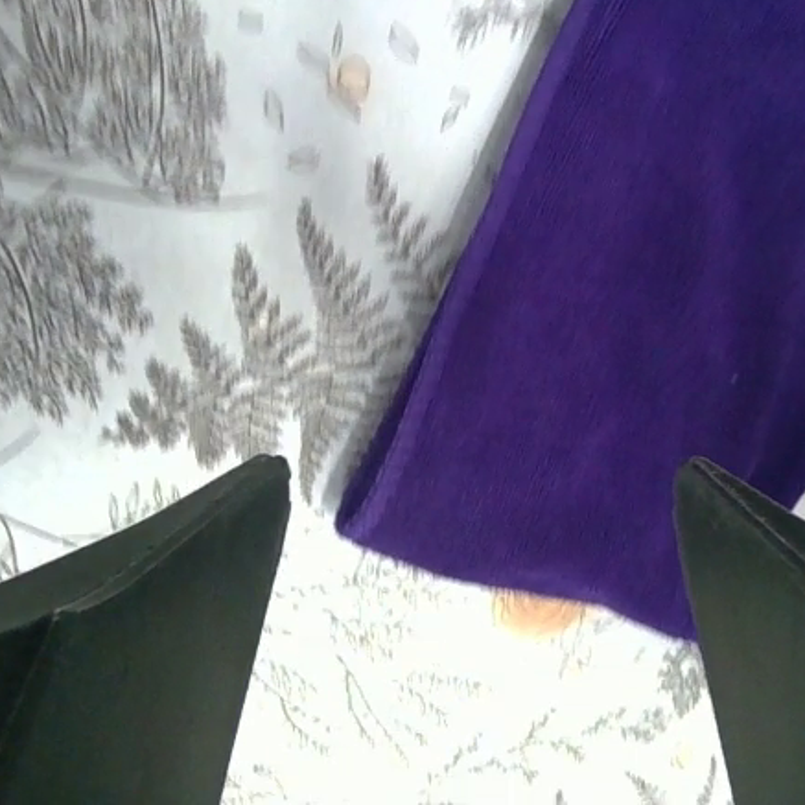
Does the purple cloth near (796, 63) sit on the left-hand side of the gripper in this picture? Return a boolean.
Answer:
false
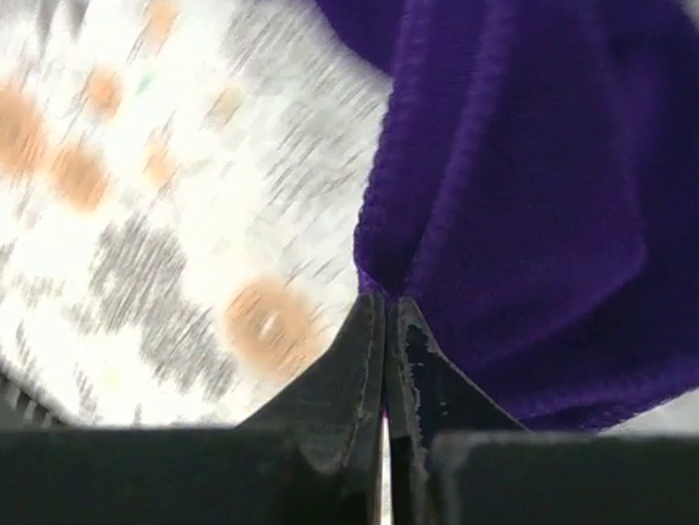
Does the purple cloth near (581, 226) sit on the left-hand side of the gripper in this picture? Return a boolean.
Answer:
false
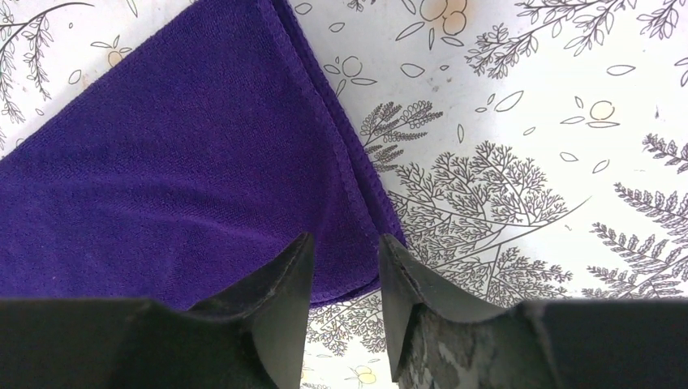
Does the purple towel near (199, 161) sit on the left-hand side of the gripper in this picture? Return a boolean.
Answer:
true
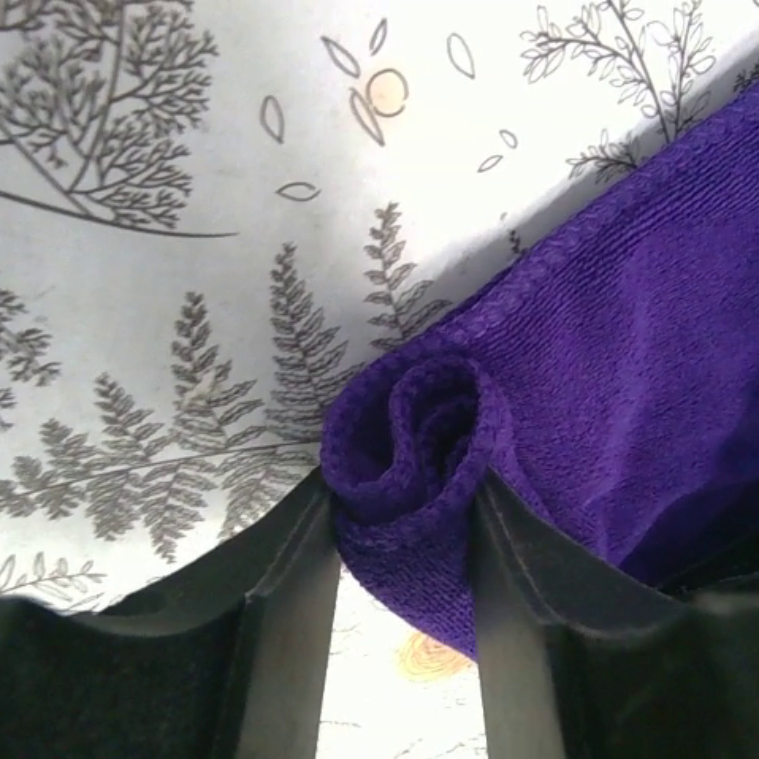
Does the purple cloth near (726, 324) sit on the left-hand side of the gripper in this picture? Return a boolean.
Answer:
false
